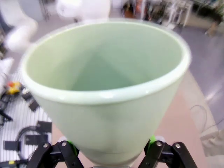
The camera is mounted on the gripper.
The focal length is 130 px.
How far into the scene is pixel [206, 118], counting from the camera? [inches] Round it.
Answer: 52 inches
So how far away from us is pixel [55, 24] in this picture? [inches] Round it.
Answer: 106 inches
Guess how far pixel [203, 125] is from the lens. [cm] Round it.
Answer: 126 centimeters
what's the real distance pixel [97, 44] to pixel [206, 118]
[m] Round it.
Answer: 1.79 meters
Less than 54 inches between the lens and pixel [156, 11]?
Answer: no
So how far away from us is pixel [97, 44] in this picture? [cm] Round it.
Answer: 10 centimeters
